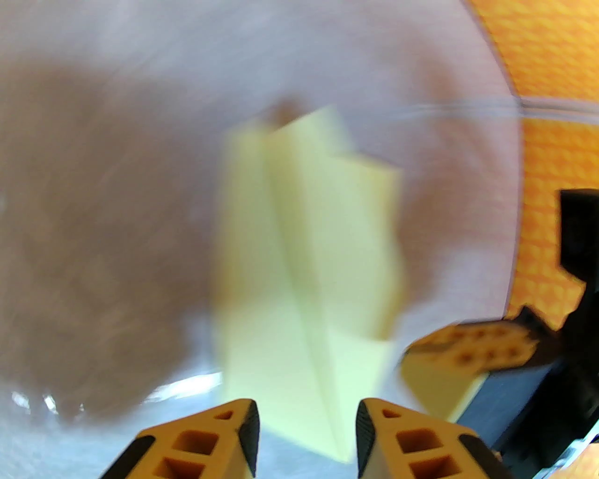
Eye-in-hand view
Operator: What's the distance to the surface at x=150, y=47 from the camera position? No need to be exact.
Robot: approximately 73 mm
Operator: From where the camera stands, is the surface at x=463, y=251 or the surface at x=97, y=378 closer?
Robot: the surface at x=97, y=378
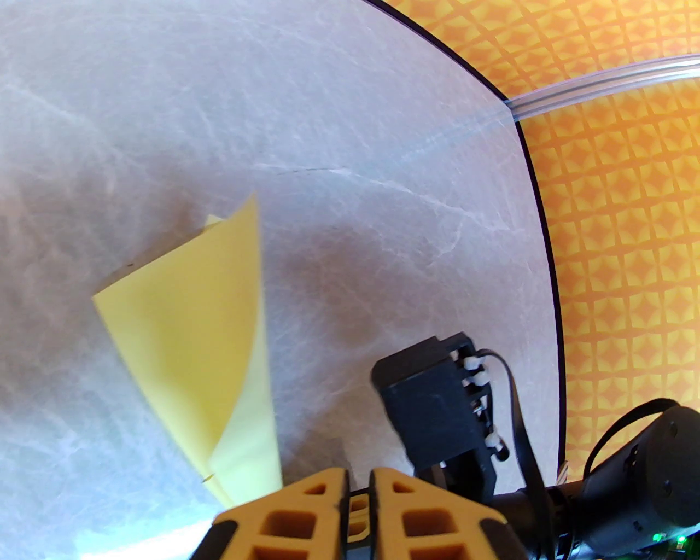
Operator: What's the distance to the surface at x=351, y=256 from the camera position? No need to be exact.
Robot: approximately 233 mm
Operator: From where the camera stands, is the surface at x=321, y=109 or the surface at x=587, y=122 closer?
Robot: the surface at x=321, y=109
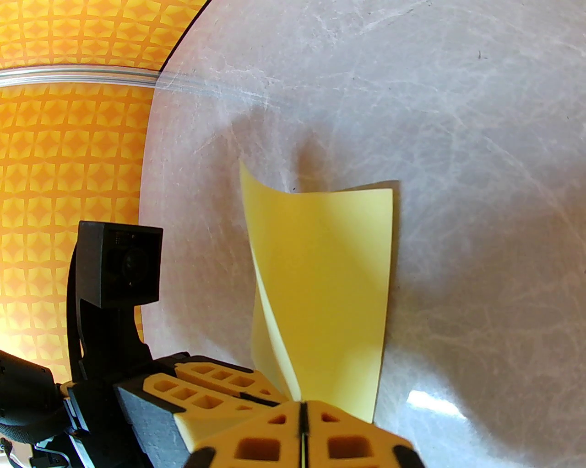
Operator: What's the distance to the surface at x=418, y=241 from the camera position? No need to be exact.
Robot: approximately 102 mm
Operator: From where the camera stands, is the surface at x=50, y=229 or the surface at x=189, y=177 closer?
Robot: the surface at x=189, y=177
